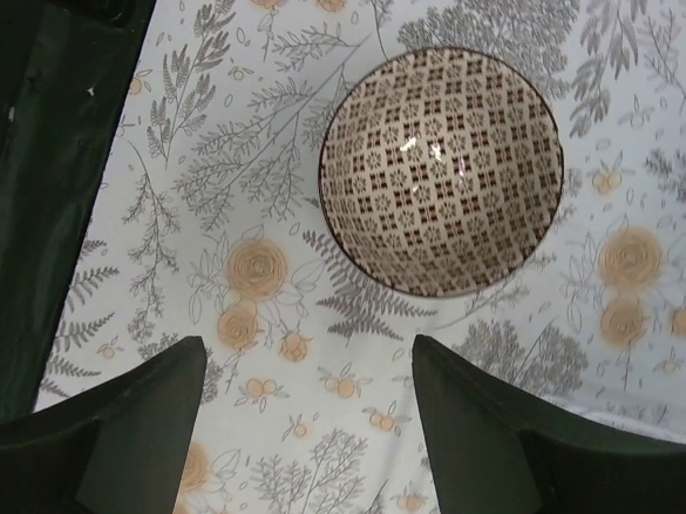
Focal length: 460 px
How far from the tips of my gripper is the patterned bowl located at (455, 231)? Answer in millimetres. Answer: 122 millimeters
